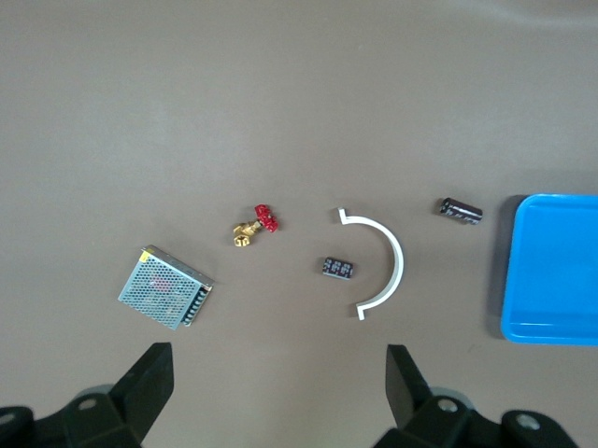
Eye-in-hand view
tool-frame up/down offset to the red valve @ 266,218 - Up: 4 centimeters
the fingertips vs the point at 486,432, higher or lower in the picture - Higher
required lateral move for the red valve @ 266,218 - Left
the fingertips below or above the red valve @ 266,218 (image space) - Below
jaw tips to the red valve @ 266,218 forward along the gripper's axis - 43 centimeters
